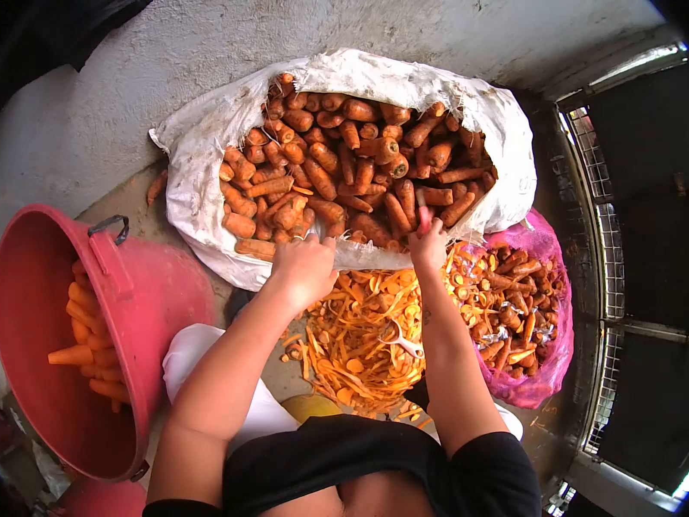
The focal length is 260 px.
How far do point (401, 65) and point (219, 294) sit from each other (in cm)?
79.5

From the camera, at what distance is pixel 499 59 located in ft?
2.358

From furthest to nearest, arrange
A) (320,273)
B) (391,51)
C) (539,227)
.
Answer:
1. (539,227)
2. (391,51)
3. (320,273)

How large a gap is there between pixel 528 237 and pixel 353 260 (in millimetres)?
606

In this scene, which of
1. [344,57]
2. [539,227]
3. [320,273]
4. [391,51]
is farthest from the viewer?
[539,227]

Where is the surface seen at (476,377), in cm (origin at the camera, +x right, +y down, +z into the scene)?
(17.5, 15.6, 29.3)

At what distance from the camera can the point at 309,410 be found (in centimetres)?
64.7

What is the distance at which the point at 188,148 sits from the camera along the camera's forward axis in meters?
0.519

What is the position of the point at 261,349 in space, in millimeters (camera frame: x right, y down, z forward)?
(-85, 92, 249)

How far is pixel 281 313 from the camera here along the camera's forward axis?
0.261 m

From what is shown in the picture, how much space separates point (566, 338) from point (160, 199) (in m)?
1.520

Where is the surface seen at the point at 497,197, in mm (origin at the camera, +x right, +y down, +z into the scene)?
(394, -163, 590)

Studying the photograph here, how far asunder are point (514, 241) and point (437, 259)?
414 millimetres

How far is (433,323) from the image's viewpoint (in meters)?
0.406

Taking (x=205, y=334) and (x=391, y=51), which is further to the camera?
(x=391, y=51)

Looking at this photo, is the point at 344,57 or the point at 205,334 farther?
the point at 344,57

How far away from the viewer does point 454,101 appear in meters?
0.511

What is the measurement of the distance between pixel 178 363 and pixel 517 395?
1.028 m

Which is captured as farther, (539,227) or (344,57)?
(539,227)

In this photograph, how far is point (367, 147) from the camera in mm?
592

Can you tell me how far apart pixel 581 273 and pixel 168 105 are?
77.72 inches

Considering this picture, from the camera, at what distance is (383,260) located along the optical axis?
648 mm

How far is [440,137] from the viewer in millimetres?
609
